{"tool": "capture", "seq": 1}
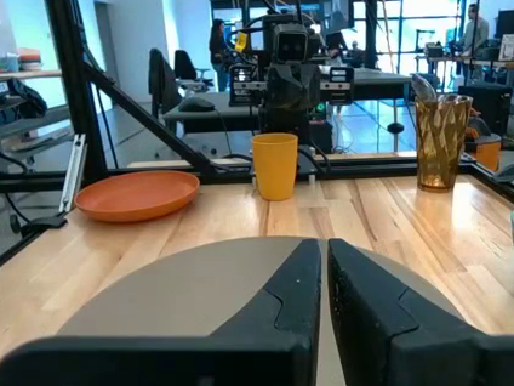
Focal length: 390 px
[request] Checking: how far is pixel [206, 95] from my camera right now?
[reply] Maybe 1404 mm.
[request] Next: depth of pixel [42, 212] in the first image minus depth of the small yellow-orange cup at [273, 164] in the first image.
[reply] Estimated 149 mm.
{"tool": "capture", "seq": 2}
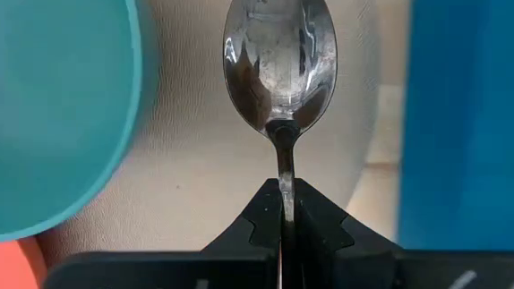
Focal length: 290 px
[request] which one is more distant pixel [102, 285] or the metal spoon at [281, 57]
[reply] Probably the metal spoon at [281, 57].
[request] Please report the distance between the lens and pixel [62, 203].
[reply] It's 133 mm away.
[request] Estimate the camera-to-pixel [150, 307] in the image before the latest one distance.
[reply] The depth is 413 mm.
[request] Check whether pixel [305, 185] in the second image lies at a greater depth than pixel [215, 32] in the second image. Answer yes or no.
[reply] no
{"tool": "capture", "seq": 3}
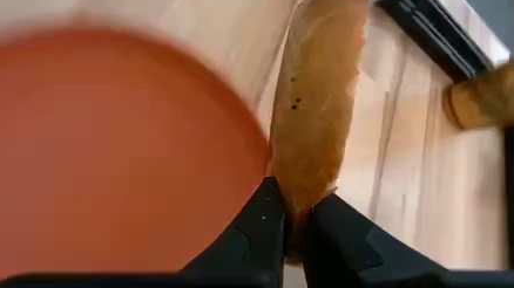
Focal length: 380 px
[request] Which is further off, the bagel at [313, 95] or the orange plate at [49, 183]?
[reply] The orange plate is the more distant one.
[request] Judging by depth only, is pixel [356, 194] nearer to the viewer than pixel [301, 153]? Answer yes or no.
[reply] no
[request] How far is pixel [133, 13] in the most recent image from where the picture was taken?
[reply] Pixel [133, 13] in the most recent image sits about 244 mm away.
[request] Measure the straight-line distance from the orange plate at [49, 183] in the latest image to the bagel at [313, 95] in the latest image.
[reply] 147 mm or so.
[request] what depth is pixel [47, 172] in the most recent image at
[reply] 182 mm from the camera.
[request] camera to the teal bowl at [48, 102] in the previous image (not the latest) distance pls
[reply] That's 163 mm.
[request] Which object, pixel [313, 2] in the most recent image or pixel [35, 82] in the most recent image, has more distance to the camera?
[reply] Pixel [35, 82] in the most recent image is the more distant one.
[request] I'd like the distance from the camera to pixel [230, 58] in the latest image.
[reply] Looks like 282 mm.
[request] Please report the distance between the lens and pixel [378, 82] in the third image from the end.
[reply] It's about 1195 mm away.
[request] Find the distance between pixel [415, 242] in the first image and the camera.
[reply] It's about 502 mm away.
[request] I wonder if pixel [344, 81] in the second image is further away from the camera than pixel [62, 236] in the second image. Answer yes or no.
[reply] no
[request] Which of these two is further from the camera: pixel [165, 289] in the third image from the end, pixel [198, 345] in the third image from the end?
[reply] Pixel [165, 289] in the third image from the end is further away.
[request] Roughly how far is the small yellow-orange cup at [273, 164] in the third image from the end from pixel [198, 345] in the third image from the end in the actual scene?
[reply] Just about 612 mm.
